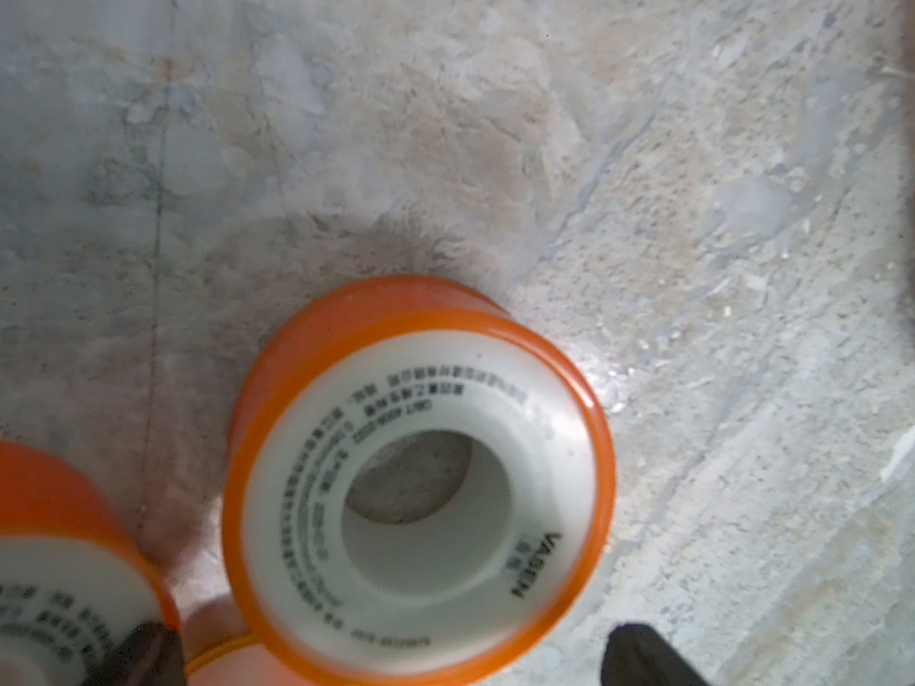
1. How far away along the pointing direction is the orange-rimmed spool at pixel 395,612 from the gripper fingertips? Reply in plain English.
Looking down the gripper's axis, the fingertips are behind the orange-rimmed spool at pixel 395,612 by 0.9 cm.
